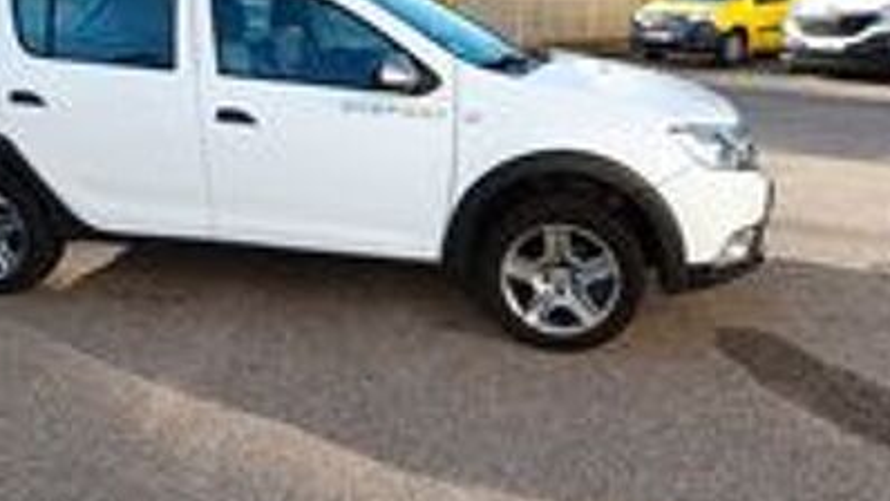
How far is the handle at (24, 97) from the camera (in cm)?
372.9
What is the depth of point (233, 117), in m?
3.506
